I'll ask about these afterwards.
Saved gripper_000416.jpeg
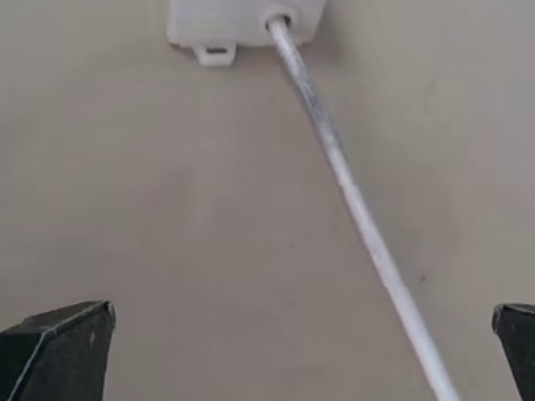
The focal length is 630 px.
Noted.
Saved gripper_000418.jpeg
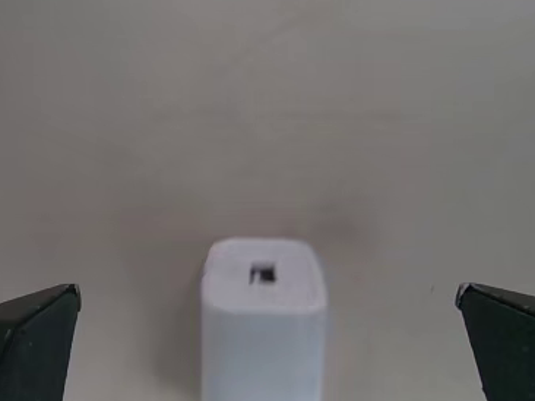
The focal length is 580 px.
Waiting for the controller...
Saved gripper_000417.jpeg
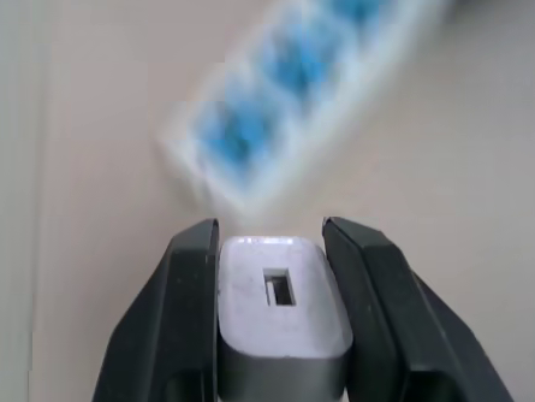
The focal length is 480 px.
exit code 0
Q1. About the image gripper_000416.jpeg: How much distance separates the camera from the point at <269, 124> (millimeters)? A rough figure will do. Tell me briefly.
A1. That's 247 millimeters.

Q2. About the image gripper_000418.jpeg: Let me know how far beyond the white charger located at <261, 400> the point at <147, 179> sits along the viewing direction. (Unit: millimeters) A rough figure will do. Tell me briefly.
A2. Around 20 millimeters, I think.

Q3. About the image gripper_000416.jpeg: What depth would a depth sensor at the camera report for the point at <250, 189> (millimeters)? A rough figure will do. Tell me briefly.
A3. Estimated at 229 millimeters.

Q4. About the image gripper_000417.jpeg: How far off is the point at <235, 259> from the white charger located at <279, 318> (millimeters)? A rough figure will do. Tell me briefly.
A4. Straight line: 18 millimeters.

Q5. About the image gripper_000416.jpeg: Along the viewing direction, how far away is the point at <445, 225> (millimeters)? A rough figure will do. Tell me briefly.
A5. Estimated at 235 millimeters.

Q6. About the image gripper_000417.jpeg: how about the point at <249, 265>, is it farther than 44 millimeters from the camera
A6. Yes.

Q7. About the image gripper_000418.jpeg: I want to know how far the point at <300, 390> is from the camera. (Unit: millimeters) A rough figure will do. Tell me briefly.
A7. That's 105 millimeters.

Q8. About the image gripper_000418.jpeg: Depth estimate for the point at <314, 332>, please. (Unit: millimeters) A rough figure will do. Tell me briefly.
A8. The point at <314, 332> sits about 103 millimeters away.

